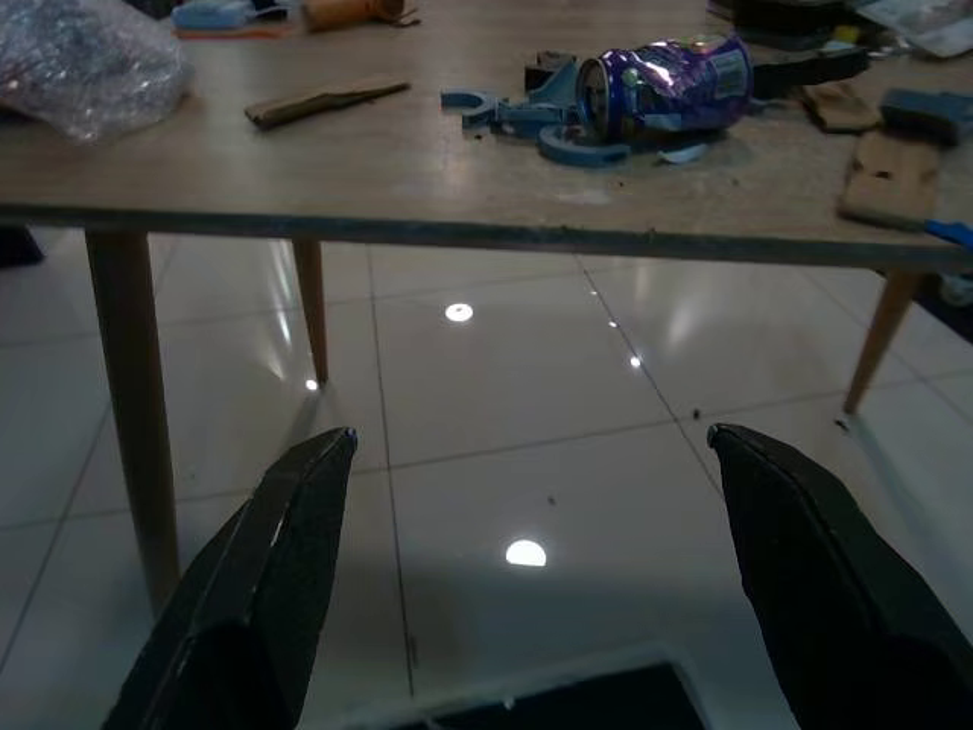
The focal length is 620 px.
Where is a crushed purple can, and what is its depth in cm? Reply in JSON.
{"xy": [690, 84], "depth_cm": 40.2}
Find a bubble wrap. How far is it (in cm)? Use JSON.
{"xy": [88, 67], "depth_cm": 47.1}
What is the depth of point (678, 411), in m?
1.222
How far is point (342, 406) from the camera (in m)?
1.226
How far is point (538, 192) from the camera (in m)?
0.395
